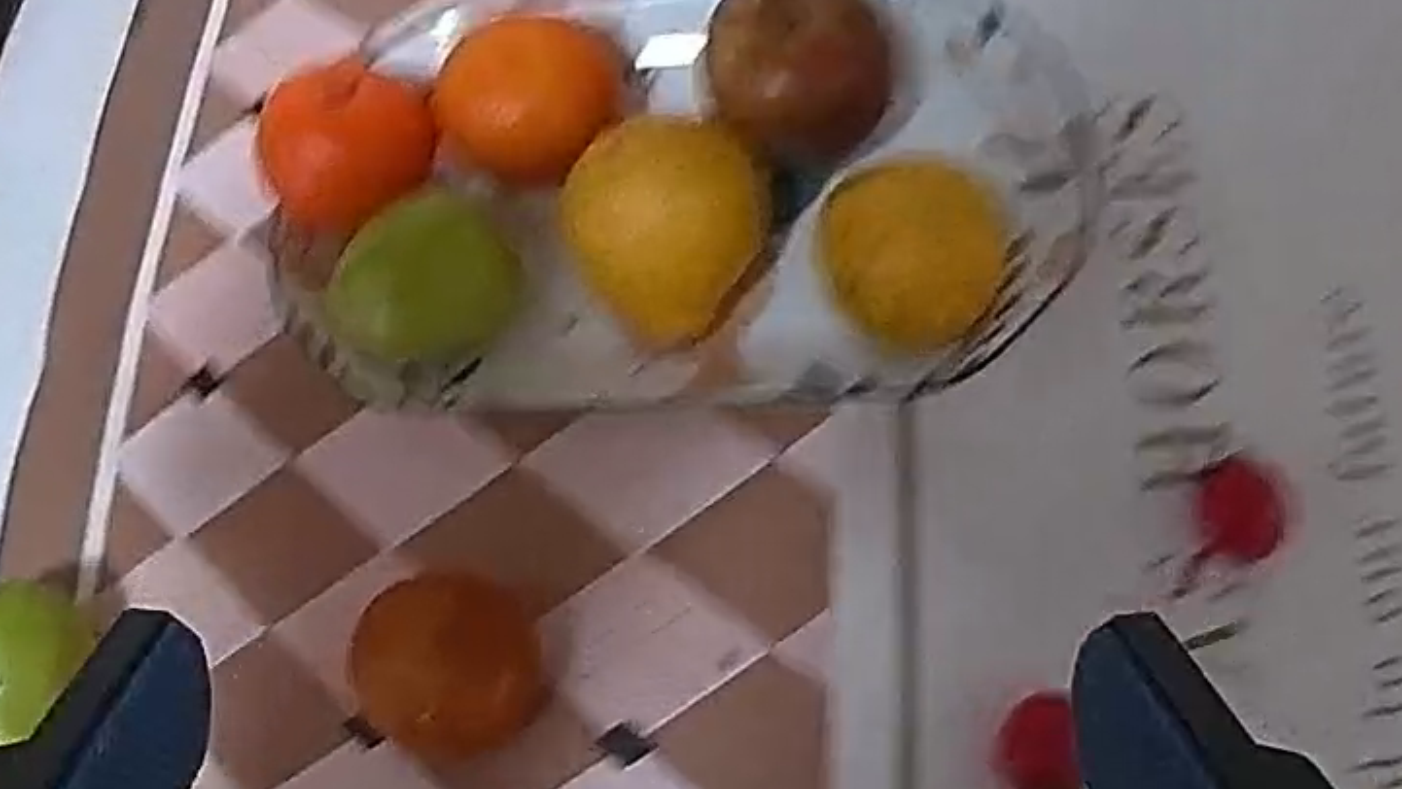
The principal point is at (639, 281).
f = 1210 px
Operator: If the camera's axes are x right, y down, z forward, what are the coordinates of the small yellow citrus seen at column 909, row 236 relative to the camera, in centimetres?
Robot: (7.6, -1.7, 33.1)
